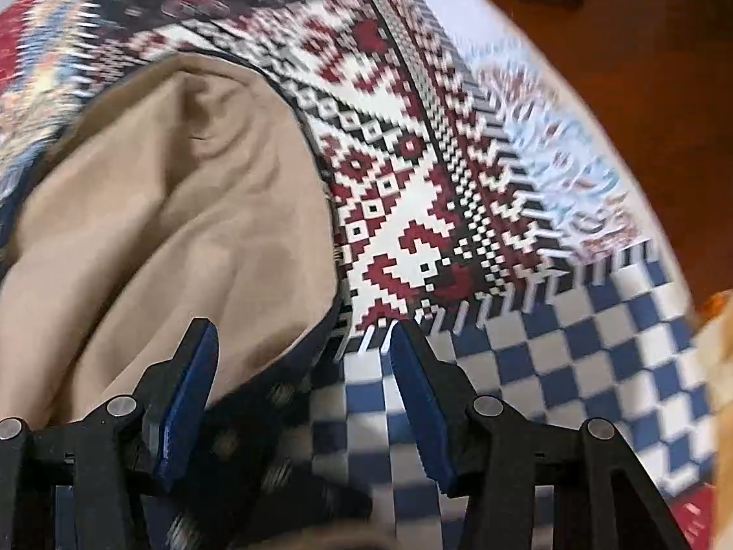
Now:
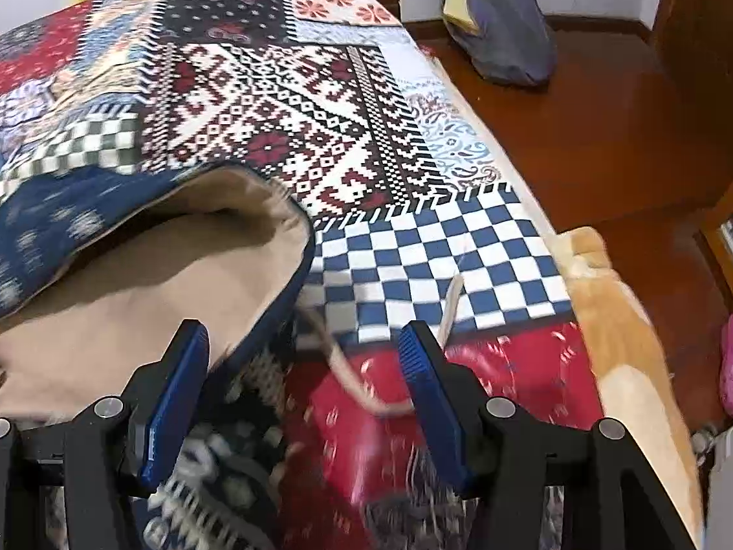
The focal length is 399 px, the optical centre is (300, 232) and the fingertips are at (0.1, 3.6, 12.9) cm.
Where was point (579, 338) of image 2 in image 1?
[711, 501]
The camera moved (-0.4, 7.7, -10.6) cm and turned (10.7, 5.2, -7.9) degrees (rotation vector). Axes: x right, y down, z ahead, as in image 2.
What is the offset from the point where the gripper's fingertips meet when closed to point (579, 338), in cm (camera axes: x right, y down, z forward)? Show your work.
Same point in image 1: (711, 501)
Lens distortion: too large to triangulate
Depth ≈ 15.3 cm
Right of the camera ≈ 13.5 cm
Down from the camera ≈ 5.1 cm
From the fingertips = (right, down, depth) − fingertips = (13.5, 5.1, 15.3) − (0.1, 3.6, 12.9) = (13.4, 1.5, 2.4) cm
Between the fingers? no
